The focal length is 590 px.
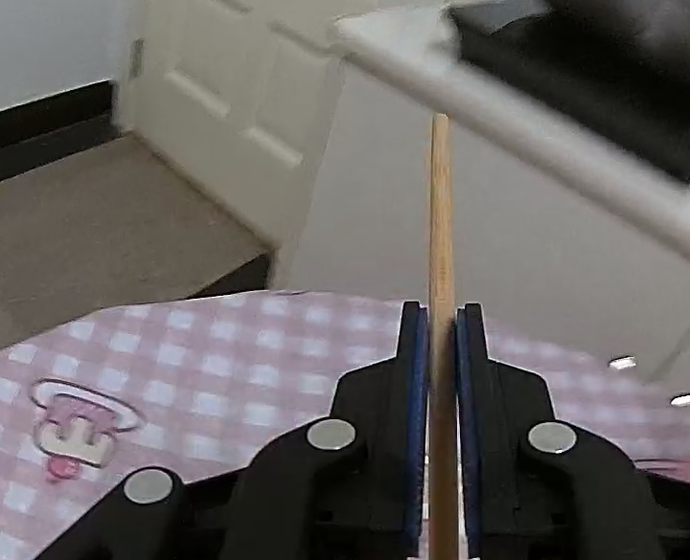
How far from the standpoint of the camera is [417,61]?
47.3 cm

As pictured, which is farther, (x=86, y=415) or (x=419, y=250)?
(x=419, y=250)

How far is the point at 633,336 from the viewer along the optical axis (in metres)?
0.46

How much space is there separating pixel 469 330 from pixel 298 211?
1.705ft

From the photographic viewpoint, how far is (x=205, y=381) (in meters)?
0.28

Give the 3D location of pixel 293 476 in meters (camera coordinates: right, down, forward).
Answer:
(-0.008, 0.027, 0.077)

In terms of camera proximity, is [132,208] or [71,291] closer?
[71,291]

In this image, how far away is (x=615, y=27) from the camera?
458mm

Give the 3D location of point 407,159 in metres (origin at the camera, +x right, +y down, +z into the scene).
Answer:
(0.055, -0.106, 0.509)

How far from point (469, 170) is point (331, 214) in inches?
6.47

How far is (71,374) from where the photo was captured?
0.25m

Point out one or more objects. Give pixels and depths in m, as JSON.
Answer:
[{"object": "single thin bamboo chopstick", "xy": [440, 236], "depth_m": 0.145}]

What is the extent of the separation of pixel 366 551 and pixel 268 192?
1328mm

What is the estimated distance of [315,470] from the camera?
0.256 feet

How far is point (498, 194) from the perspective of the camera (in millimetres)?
471

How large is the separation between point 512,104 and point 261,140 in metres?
0.93

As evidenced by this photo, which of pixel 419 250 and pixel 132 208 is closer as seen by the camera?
pixel 419 250

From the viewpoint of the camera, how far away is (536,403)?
8.8 centimetres
